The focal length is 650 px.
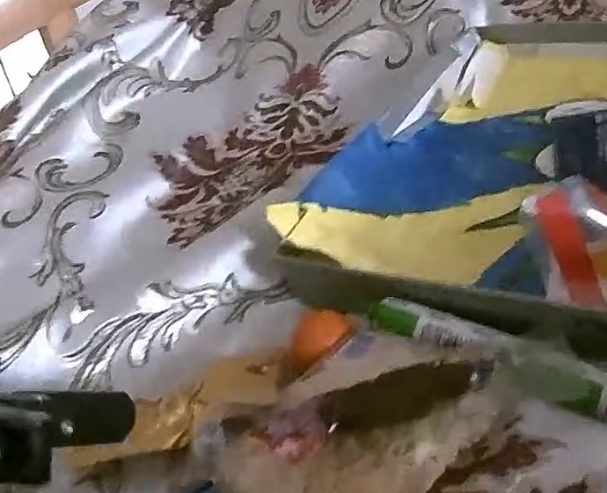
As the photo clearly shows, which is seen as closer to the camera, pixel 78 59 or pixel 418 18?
pixel 418 18

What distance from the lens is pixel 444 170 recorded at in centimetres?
37.8

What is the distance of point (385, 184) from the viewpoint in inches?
14.53

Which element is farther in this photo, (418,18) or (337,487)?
(418,18)

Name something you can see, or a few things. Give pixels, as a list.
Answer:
- clear-wrapped pastry [338, 474]

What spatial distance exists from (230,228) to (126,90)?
226mm

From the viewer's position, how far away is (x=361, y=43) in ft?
1.621

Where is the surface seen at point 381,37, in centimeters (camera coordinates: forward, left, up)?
(49.0, -5.5, 16.4)

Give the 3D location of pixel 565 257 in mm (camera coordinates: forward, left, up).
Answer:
(246, -103, -3)

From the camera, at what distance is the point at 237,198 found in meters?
0.429

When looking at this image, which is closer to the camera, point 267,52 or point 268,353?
point 268,353

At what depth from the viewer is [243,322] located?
326 millimetres

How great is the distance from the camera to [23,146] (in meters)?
0.513

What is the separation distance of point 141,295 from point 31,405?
15.3 cm

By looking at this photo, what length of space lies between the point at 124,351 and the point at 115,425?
0.348 feet

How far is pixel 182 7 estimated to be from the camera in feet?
1.997

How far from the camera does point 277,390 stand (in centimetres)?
24.9

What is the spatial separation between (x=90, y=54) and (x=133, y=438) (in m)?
0.417
